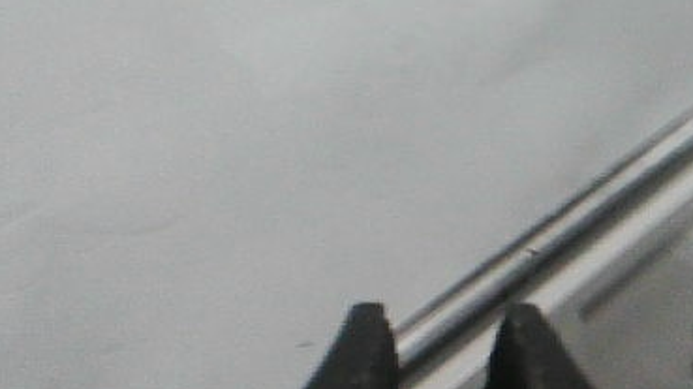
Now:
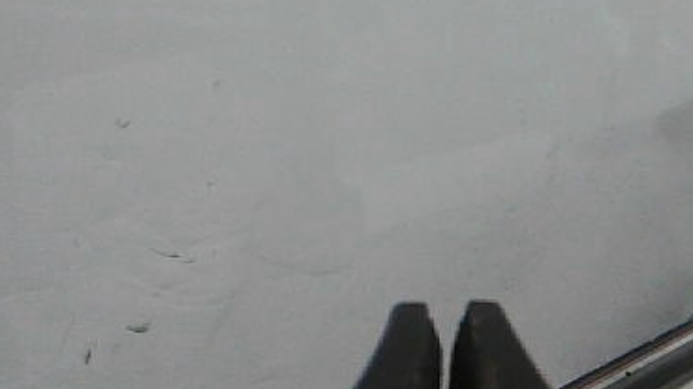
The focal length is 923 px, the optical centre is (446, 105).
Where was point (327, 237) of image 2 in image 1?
[150, 188]
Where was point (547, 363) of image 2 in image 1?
[442, 259]
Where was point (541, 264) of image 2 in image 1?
[418, 163]
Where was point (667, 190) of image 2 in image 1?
[551, 59]
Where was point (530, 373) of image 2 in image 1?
on the gripper
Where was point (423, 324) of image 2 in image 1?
on the gripper
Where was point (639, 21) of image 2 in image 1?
out of view
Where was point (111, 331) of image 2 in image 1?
out of view
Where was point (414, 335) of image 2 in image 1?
on the gripper
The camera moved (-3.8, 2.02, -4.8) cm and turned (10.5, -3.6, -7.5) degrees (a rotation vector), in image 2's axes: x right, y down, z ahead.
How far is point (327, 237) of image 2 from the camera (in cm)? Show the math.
Same point in image 1: (150, 188)
Lens distortion: small
With the camera's turn undone = (150, 188) rotated by (-10.5, 3.6, 7.5) degrees = (185, 323)
Disparity in x = 185 - 327 = -142 px
Pixels from centre = 185 - 446 = -261 px
Depth = (focal length * move right - pixels from centre * move ahead) / disparity = (923 * (-3.8) - (-261) * (-4.8)) / (-142) = (-3507.4 - 1252.8) / (-142) = -4760.2 / (-142) = 33.5 cm
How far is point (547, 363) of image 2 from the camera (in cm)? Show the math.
Same point in image 1: (442, 259)
Lens distortion: small
With the camera's turn undone = (442, 259) rotated by (-10.5, 3.6, 7.5) degrees = (469, 442)
Disparity in y = 442 - 363 = 79 px
Pixels from centre = 442 - 105 = 337 px
Depth = (focal length * move down - pixels from centre * move ahead) / disparity = (923 * 2.02 - 337 * (-4.8)) / 79 = (1864.46 - (-1617.6)) / 79 = 3482.06 / 79 = 44.1 cm
